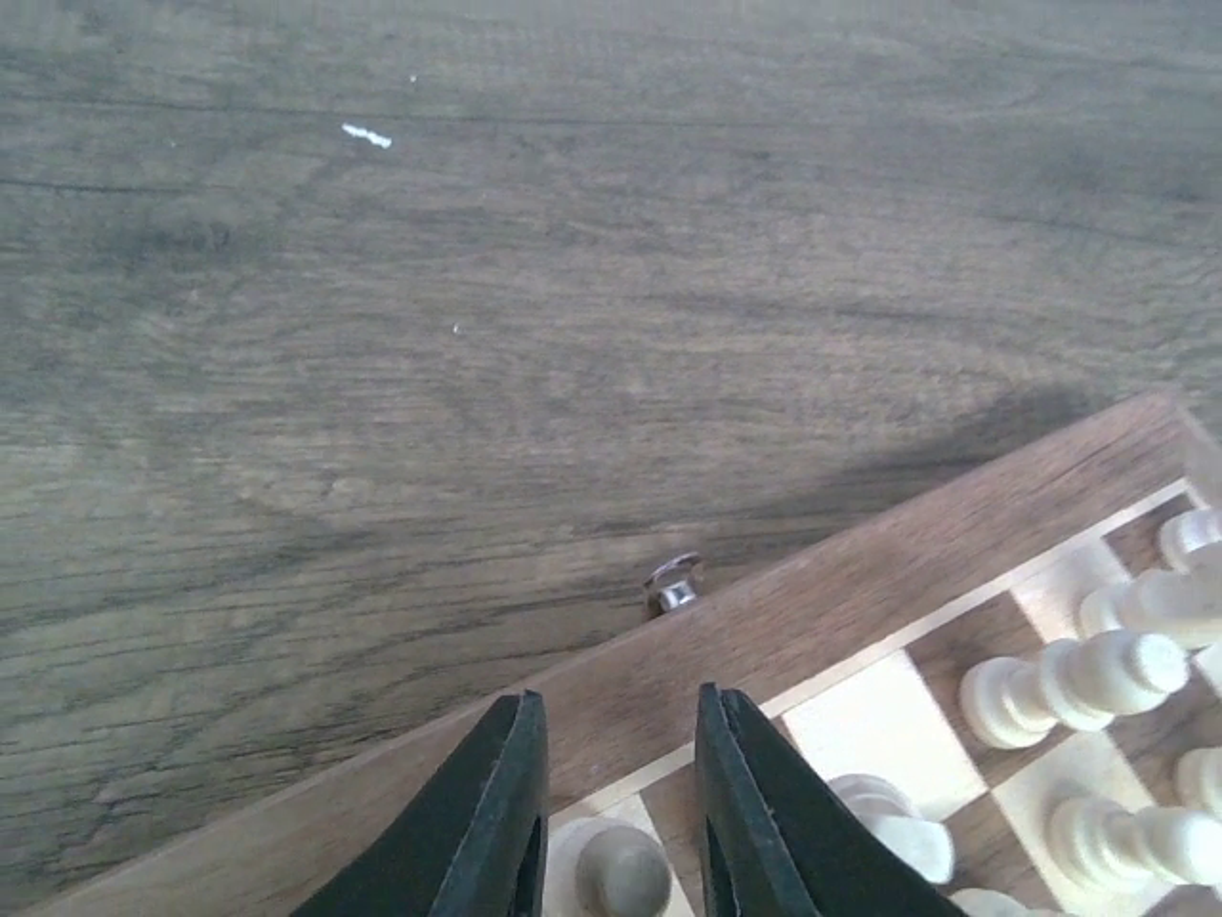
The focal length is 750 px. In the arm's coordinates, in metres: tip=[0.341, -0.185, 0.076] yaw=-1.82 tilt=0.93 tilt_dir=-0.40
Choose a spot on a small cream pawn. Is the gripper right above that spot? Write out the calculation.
Small cream pawn: pixel (1110, 849)
Going straight down, the gripper lands at: (579, 769)
Offset right in the image ≈ 0.091 m
Offset up in the image ≈ -0.013 m
Image right, in the arm's axes = (cos(yaw), sin(yaw)) = (cos(-1.82), sin(-1.82)) = (-0.247, -0.969)
Image up, in the arm's axes = (-sin(yaw), cos(yaw)) = (0.969, -0.247)
Move = offset right × image right + offset up × image up = 0.091 × (-0.247, -0.969) + (-0.013) × (0.969, -0.247) = (-0.035, -0.085) m
Goal = tip + move = (0.341, -0.185) + (-0.035, -0.085) = (0.306, -0.270) m
Length of the move = √((-0.035)² + (-0.085)²) = 0.092 m
Lined up (within 0.02 m)? 0.092 ≥ 0.02, so no
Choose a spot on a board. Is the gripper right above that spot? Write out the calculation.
Board: pixel (974, 572)
Going straight down, the gripper lands at: (579, 769)
Offset right in the image ≈ 0.086 m
Offset up in the image ≈ 0.040 m
Image right, in the arm's axes = (cos(yaw), sin(yaw)) = (cos(-1.82), sin(-1.82)) = (-0.247, -0.969)
Image up, in the arm's axes = (-sin(yaw), cos(yaw)) = (0.969, -0.247)
Move = offset right × image right + offset up × image up = 0.086 × (-0.247, -0.969) + 0.040 × (0.969, -0.247) = (0.018, -0.093) m
Goal = tip + move = (0.341, -0.185) + (0.018, -0.093) = (0.359, -0.278) m
Length of the move = √(0.018² + (-0.093)²) = 0.095 m
Lined up (within 0.02 m)? 0.095 ≥ 0.02, so no
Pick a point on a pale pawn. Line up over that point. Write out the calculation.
Pale pawn: pixel (1117, 673)
Going straight down, the gripper lands at: (579, 769)
Offset right in the image ≈ 0.078 m
Offset up in the image ≈ 0.011 m
Image right, in the arm's axes = (cos(yaw), sin(yaw)) = (cos(-1.82), sin(-1.82)) = (-0.247, -0.969)
Image up, in the arm's axes = (-sin(yaw), cos(yaw)) = (0.969, -0.247)
Move = offset right × image right + offset up × image up = 0.078 × (-0.247, -0.969) + 0.011 × (0.969, -0.247) = (-0.009, -0.078) m
Goal = tip + move = (0.341, -0.185) + (-0.009, -0.078) = (0.332, -0.263) m
Length of the move = √((-0.009)² + (-0.078)²) = 0.079 m
Lined up before moving (within 0.02 m)? 0.079 ≥ 0.02, so no
